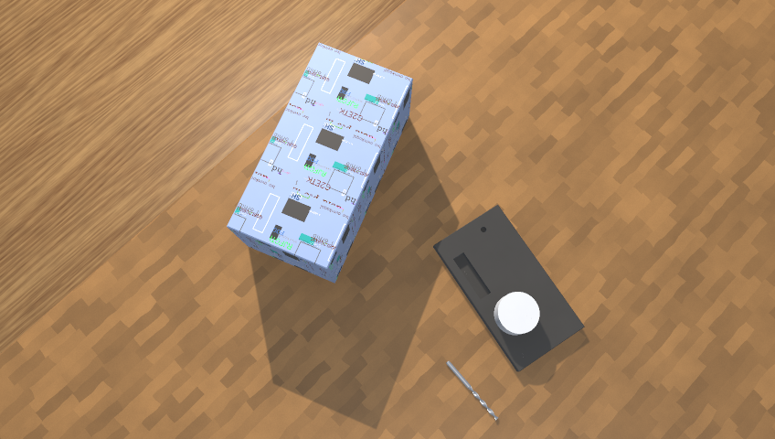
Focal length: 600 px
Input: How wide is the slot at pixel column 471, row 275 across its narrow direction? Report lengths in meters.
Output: 0.01 metres
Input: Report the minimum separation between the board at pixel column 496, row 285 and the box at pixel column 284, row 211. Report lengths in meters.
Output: 0.07 metres
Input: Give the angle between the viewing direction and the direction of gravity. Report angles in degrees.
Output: 14°
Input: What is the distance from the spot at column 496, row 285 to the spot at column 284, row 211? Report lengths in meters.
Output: 0.19 metres
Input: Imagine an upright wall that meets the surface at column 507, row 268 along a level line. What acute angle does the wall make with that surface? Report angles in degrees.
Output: 90°
